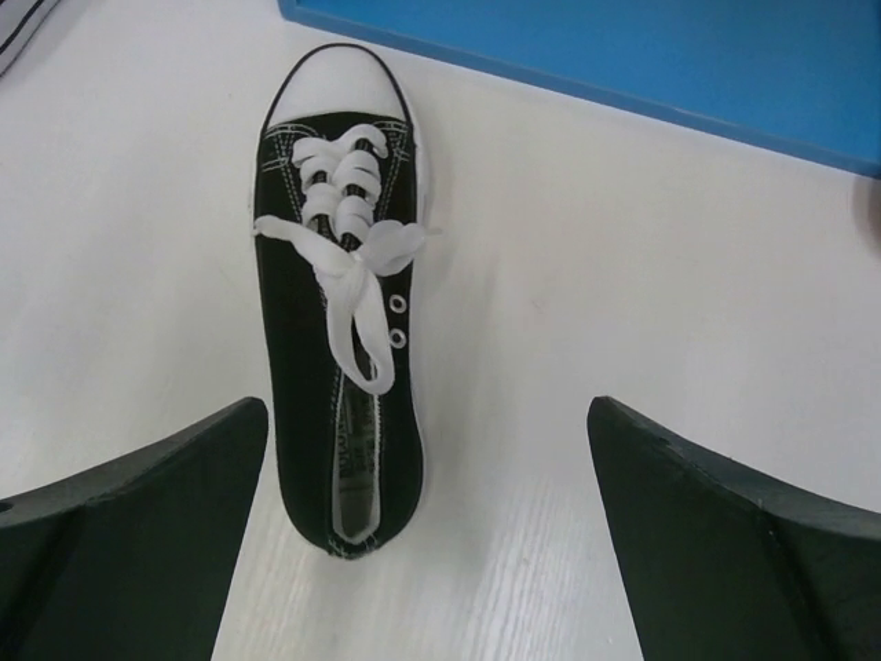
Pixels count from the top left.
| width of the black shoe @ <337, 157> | 7 centimetres |
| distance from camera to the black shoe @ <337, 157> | 24 centimetres |
